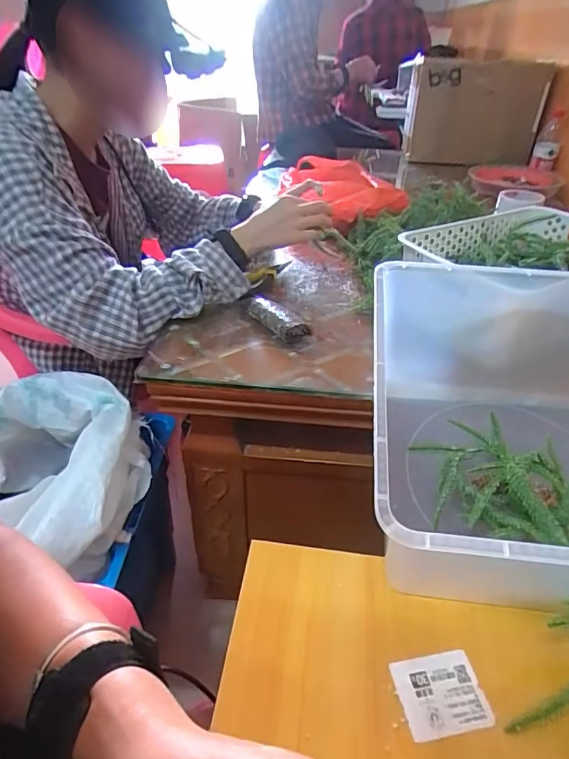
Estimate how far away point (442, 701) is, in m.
0.327
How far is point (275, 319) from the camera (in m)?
0.649
